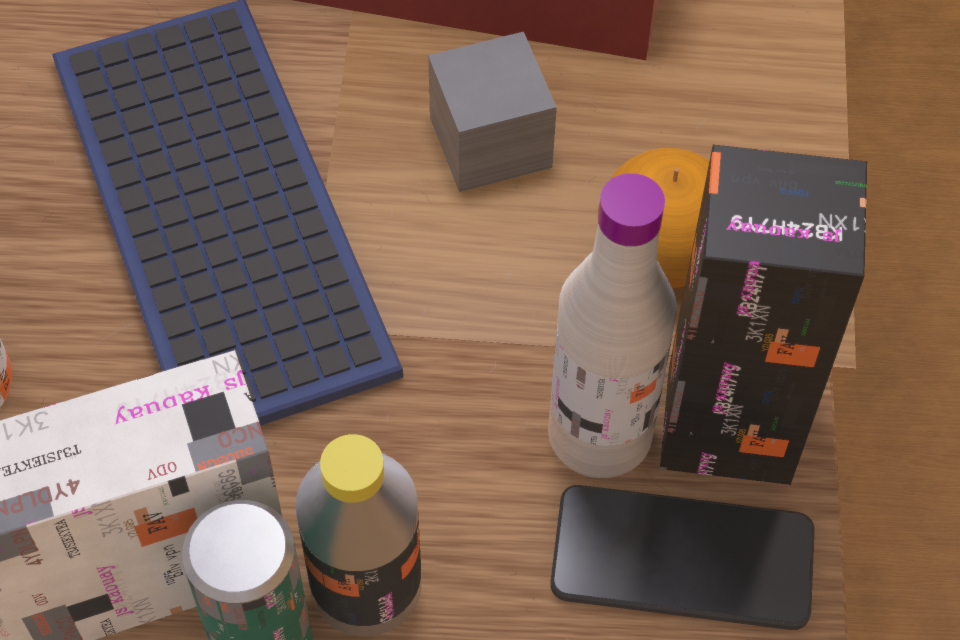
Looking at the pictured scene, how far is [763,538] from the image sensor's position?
98.7cm

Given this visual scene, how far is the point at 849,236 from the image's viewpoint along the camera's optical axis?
83.6 cm

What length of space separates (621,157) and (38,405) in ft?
1.272

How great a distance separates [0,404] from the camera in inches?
40.47

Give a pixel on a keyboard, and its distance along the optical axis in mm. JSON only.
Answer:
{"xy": [225, 211], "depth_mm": 1086}

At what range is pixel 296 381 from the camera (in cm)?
102.6

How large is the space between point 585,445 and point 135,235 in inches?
12.02

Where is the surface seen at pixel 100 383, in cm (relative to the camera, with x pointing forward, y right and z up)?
(104.3, -22.1, -3.7)

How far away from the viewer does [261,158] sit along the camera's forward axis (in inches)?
43.58

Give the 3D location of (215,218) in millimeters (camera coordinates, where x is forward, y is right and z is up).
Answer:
(1084, -160, 61)

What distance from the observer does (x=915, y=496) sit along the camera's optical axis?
1.992m

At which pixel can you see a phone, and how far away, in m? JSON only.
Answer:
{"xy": [684, 557], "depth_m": 0.980}

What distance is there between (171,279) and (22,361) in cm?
9.9

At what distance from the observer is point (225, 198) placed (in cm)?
109.1

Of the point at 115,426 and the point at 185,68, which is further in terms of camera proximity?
the point at 185,68

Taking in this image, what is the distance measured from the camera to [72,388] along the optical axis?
3.417 feet

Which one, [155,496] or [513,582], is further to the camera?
[513,582]

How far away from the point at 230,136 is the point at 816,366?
413mm

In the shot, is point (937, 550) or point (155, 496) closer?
point (155, 496)
